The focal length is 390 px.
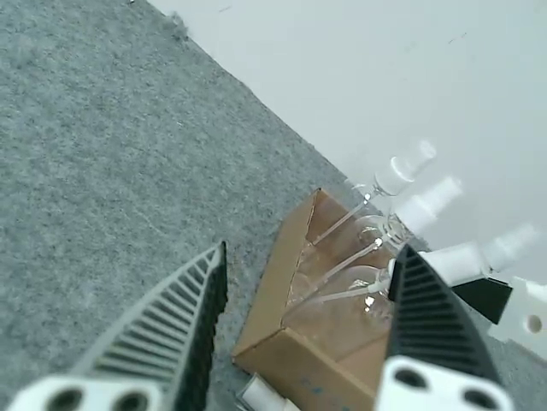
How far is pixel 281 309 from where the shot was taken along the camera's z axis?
222 millimetres

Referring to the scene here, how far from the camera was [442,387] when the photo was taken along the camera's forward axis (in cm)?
7.1

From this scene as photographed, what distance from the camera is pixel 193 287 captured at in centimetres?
10.6

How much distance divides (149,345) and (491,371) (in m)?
0.07

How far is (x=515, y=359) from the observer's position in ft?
1.58

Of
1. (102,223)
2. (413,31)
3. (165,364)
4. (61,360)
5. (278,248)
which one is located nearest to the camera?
(165,364)

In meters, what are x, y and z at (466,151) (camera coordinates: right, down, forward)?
(0.219, -0.064, 0.440)

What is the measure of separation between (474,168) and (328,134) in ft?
0.57

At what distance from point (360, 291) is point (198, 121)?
0.23 meters

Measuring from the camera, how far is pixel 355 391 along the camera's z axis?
21.0 centimetres

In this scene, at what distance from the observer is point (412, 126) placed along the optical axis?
44.1cm

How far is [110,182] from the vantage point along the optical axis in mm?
258

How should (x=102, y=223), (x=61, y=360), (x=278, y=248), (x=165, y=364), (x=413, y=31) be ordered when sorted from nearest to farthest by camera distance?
1. (x=165, y=364)
2. (x=61, y=360)
3. (x=102, y=223)
4. (x=278, y=248)
5. (x=413, y=31)

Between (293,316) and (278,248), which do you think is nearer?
(293,316)

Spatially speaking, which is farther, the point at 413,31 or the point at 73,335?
the point at 413,31

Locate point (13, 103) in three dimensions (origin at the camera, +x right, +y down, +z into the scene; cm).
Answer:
(-16.7, -6.7, 24.9)

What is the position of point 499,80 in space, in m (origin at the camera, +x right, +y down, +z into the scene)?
(0.230, -0.129, 0.393)

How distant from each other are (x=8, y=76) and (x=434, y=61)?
1.235 feet

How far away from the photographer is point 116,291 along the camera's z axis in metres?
0.21

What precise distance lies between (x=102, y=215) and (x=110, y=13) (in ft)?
0.82

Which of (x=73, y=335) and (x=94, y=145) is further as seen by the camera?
(x=94, y=145)

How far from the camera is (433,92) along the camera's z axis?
1.362ft

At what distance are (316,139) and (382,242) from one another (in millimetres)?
253
